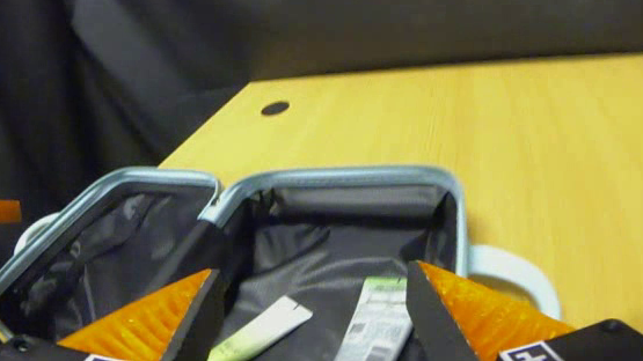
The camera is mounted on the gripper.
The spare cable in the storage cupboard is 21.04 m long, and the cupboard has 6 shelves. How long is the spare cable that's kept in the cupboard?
21.04 m
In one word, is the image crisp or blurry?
Blurry
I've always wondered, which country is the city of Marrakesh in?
Marrakesh is in Morocco.
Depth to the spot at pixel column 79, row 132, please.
About 0.740 meters
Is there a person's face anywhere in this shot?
No, there isn't.
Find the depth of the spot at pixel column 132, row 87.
About 0.783 meters
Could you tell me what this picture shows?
Two orange-and-black gripper fingers reach toward black-lined bins with grey rims, one holding green-and-white items, beside a light wooden tabletop.
